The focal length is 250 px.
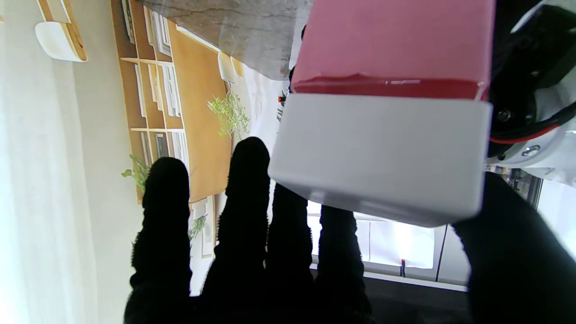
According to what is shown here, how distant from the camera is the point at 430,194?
0.221 ft

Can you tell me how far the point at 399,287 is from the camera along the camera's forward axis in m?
3.17

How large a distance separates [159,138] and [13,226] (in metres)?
0.21

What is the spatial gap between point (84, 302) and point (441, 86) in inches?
16.39

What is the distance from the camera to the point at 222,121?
0.58 metres

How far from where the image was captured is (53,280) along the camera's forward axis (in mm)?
272

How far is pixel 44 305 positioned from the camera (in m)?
0.26

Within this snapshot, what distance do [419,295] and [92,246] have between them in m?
3.83

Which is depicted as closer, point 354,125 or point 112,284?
point 354,125

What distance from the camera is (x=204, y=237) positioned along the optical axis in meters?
0.53

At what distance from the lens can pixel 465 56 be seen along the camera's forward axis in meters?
0.07

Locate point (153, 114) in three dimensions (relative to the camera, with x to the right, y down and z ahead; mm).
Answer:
(-215, -82, 411)

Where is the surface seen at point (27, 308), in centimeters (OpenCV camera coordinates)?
(-26.7, 15.1, 25.0)

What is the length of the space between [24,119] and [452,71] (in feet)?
1.27

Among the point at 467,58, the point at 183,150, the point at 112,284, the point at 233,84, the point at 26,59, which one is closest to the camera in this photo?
the point at 467,58

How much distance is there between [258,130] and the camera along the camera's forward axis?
0.75 m

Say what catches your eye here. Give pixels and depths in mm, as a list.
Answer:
- pink container (396, 41): 78 mm

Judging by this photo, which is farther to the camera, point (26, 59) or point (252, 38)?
point (252, 38)
